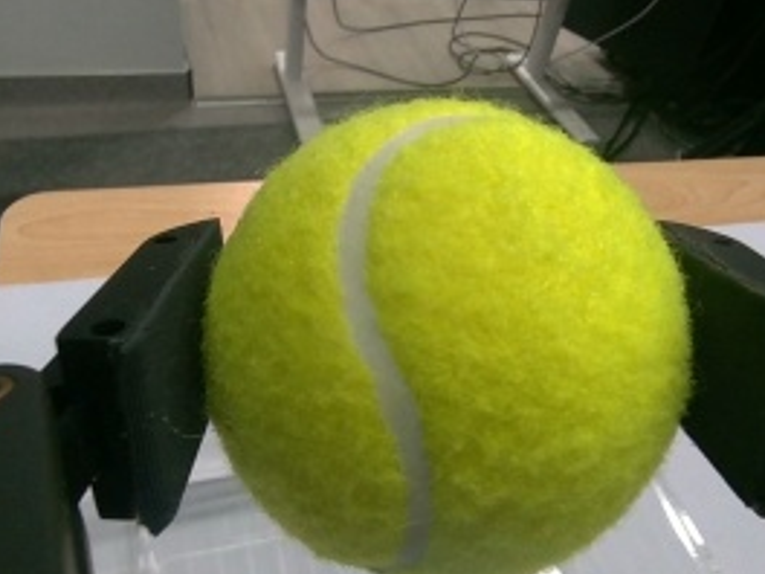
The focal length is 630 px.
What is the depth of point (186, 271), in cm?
9.2
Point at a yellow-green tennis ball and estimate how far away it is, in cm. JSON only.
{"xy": [447, 317], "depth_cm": 7.1}
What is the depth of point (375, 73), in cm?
201.4
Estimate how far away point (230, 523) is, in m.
0.226
